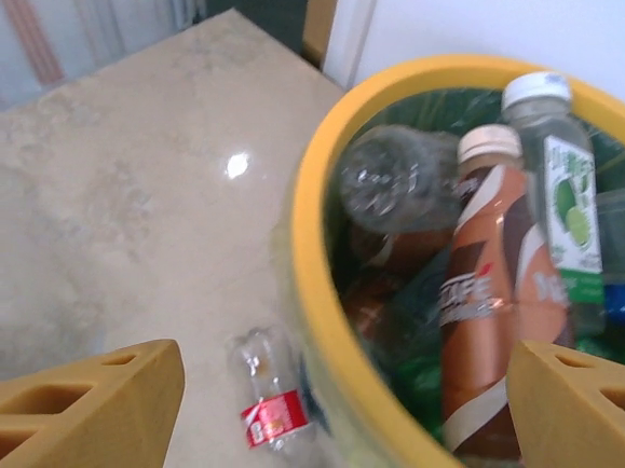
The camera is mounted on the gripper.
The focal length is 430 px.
Question: After swapping the positions of the lime label at (561, 193) and the red-labelled bottle at (271, 404) in an editor, which side of the lime label at (561, 193) is the red-labelled bottle at (271, 404) on, left or right?
A. right
B. left
Answer: A. right

Question: If the lime label at (561, 193) were turned to face the red-labelled bottle at (271, 404), would it be facing to the right or left in the photo?
A. left
B. right
Answer: A. left

Question: Is it correct to say that the red-labelled bottle at (271, 404) sits farther from the camera than the lime label at (561, 193)?
A. yes
B. no
Answer: A. yes

